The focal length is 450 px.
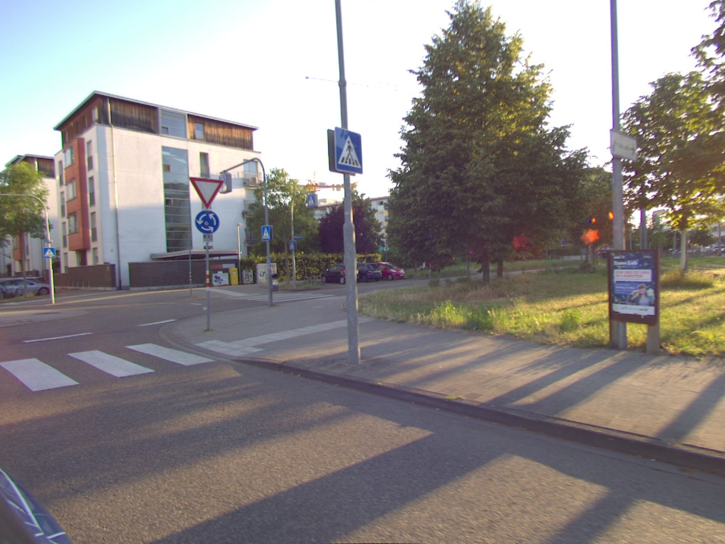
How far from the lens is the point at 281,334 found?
10234mm

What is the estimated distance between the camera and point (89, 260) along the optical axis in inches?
1483

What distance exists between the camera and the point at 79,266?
3993 centimetres

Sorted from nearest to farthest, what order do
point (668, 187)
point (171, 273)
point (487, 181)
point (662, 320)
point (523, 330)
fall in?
point (662, 320) → point (523, 330) → point (487, 181) → point (668, 187) → point (171, 273)

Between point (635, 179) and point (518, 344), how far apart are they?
14.6m

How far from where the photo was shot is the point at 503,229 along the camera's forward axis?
16.5 meters

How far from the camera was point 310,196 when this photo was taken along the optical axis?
28138 millimetres

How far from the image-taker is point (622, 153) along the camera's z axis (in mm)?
6155

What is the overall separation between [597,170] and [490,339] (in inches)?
402

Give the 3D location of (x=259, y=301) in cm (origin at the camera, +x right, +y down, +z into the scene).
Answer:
(-520, 145, 2316)

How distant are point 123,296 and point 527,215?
25.4 m

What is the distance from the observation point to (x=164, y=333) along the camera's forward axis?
12173 mm

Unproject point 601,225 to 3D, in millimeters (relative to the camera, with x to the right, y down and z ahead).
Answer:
(16592, -3141, 30701)

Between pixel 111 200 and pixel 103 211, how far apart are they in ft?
3.32

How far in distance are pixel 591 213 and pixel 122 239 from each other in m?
34.3

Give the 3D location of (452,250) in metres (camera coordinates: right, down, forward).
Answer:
(3.23, -0.73, 16.05)

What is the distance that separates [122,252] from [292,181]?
15837 mm

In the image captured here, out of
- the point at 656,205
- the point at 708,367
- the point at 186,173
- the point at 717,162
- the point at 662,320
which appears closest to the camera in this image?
the point at 708,367

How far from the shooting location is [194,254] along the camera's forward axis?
1304 inches

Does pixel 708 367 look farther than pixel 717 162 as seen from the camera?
No

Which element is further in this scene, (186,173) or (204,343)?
(186,173)

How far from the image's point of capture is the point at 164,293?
30.9m

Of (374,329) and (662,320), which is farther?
(374,329)
